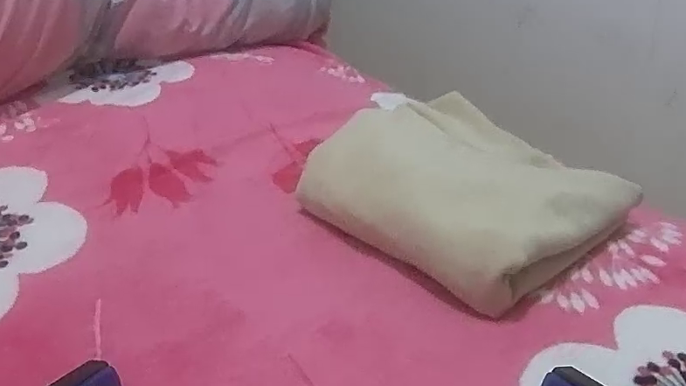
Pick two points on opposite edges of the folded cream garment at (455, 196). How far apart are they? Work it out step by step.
Physical size: about 23.7 cm
Edge pixels: (332, 134), (579, 259)
Size in the image = sqrt((579 - 332)^2 + (259 - 134)^2) = 277 px
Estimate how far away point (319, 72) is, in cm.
91.5
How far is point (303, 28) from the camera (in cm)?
103.3
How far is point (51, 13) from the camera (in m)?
0.707
